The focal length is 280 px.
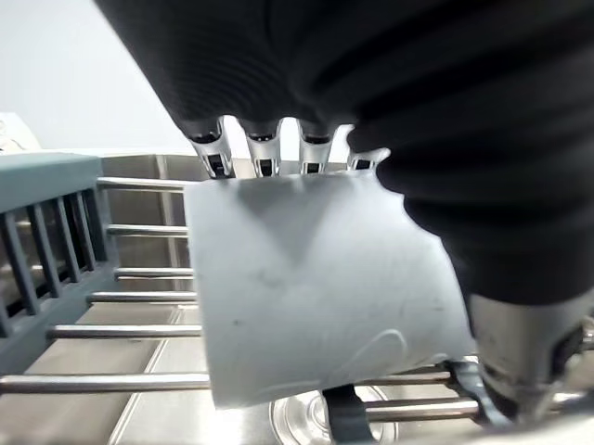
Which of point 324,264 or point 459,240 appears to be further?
point 324,264

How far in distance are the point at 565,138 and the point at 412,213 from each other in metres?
0.030

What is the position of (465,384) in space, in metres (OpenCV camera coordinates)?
(0.072, 0.070, 0.125)

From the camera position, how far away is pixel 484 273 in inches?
2.53

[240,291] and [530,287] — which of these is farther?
[240,291]

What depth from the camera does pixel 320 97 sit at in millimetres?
62

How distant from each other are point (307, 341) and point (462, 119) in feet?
0.273

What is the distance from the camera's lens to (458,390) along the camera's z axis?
0.129 m

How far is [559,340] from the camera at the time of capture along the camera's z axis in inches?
2.69

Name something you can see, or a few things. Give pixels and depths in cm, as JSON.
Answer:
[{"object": "cup", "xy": [316, 298], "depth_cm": 10.5}]

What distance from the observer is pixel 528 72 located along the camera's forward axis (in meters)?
0.041

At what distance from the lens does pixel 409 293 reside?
0.108 meters

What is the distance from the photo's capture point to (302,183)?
11.2 cm

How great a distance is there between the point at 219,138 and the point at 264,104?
4.3 cm

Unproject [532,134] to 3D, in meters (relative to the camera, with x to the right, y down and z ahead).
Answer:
(0.037, -0.015, 0.046)

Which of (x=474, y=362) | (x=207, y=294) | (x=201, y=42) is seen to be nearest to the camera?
(x=201, y=42)

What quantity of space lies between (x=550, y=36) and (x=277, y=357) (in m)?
0.105

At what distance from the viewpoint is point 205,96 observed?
75 millimetres
